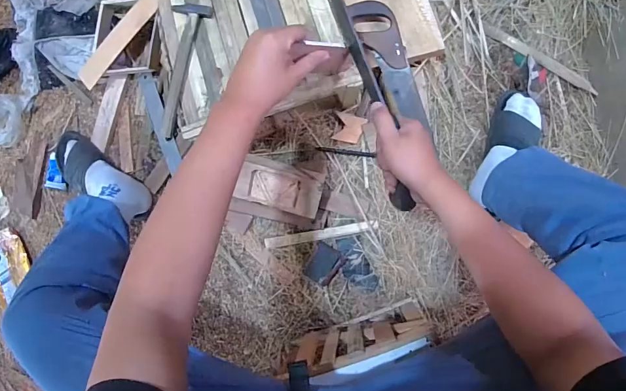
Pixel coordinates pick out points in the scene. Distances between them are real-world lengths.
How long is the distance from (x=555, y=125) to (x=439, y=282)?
1.418ft

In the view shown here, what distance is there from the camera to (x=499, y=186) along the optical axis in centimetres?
67.8

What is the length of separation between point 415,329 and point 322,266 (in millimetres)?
253

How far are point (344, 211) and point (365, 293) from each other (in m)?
0.181

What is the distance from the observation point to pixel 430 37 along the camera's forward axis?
725 mm

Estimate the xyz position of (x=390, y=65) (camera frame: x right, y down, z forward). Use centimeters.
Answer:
(14.6, -24.7, 72.8)

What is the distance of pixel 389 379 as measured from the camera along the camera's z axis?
0.452m

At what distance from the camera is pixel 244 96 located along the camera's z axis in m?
0.427

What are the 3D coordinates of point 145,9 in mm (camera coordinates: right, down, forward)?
(-382, -397, 765)

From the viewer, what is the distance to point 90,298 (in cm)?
44.6

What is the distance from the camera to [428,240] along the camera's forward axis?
802 mm

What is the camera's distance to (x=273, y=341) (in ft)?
2.753

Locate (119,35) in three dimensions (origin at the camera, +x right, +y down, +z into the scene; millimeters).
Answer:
(-443, -341, 773)

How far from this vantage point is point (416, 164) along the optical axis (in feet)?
1.544

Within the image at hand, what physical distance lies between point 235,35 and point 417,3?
383mm

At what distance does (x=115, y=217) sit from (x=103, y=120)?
327 mm

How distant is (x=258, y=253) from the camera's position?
840mm
